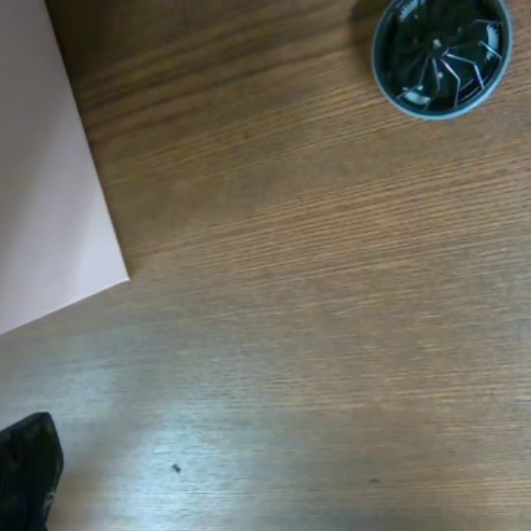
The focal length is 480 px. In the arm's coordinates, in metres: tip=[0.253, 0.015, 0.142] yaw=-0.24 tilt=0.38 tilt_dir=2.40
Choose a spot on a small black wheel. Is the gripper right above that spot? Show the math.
Small black wheel: at (443, 43)
Spot straight below the gripper: (393, 262)
Gap right in the image ≈ 0.017 m
Gap up in the image ≈ 0.094 m
Image right, in the arm's axes = (cos(yaw), sin(yaw)) = (cos(-0.24), sin(-0.24)) = (0.971, -0.238)
Image up, in the arm's axes = (-sin(yaw), cos(yaw)) = (0.238, 0.971)
Move = gap right × image right + gap up × image up = 0.017 × (0.971, -0.238) + 0.094 × (0.238, 0.971) = (0.039, 0.087) m
Target = tip + move = (0.253, 0.015) + (0.039, 0.087) = (0.292, 0.102) m
Length of the move = √(0.039² + 0.087²) = 0.095 m
Lined up (within 0.02 m)? 0.095 ≥ 0.02, so no
